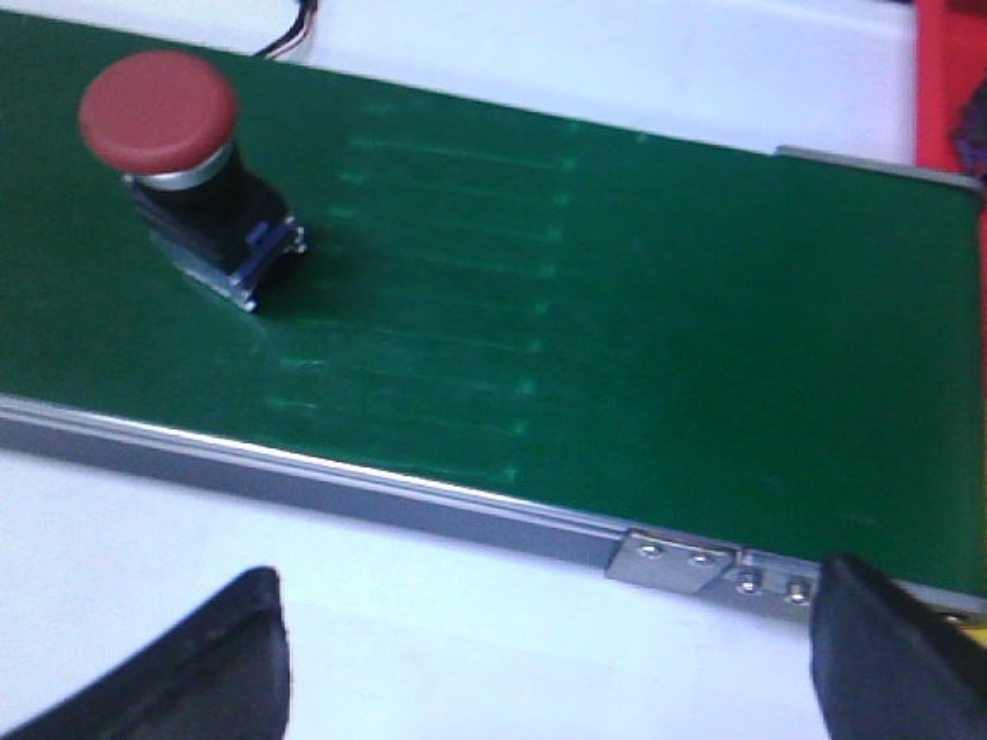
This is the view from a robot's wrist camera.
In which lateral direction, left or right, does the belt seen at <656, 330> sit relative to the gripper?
For the belt seen at <656, 330>, it's right.
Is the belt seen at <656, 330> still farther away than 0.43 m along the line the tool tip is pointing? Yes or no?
No.
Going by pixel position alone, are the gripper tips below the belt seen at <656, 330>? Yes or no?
Yes.
